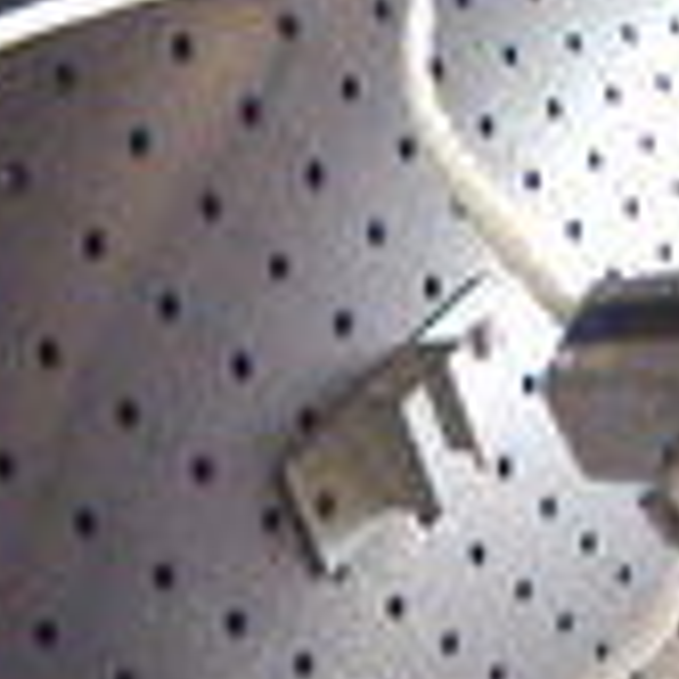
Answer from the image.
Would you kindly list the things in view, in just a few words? Perforated surface, metal bracket, pale cable, grey angular object
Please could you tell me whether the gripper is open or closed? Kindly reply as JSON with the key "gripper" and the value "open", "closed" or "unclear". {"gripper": "unclear"}
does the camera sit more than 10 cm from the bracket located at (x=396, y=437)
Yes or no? yes
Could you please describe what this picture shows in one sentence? A bent metal bracket with a notch in it is seen against a grey surface dotted with rows of small dark holes, with a pale cable and a grey angular object to the right.
